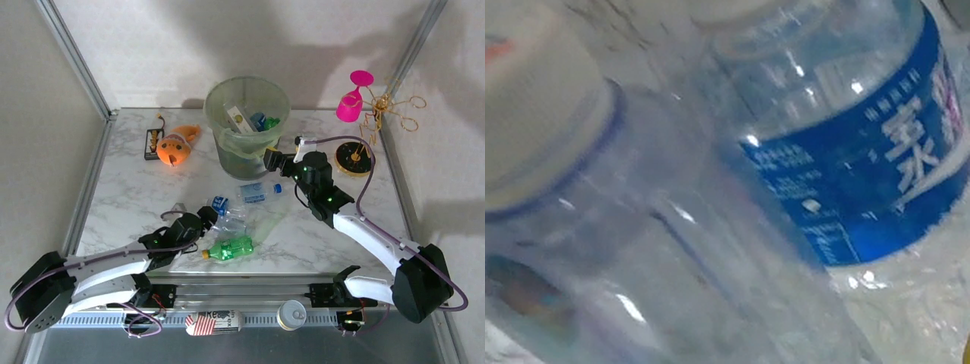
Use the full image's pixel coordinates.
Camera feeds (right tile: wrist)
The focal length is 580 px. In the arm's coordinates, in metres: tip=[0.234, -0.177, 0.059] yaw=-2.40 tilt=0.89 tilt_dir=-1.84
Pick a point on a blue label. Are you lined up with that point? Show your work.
Blue label: at (855, 142)
Where the gripper would land if lowered vertically: (630, 314)
Error right in the picture ≈ 0.044 m
Error up in the picture ≈ 0.030 m
Picture right, in the arm's axes = (cos(yaw), sin(yaw)) = (cos(-2.40), sin(-2.40)) = (-0.737, -0.675)
Picture up, in the arm's axes = (-sin(yaw), cos(yaw)) = (0.675, -0.737)
Move = error right × picture right + error up × picture up = 0.044 × (-0.737, -0.675) + 0.030 × (0.675, -0.737) = (-0.012, -0.052) m
New position = tip + move = (0.234, -0.177) + (-0.012, -0.052) = (0.222, -0.229) m
Distance to move = √((-0.012)² + (-0.052)²) = 0.053 m
Lined up (within 0.02 m)? 0.053 ≥ 0.02, so no
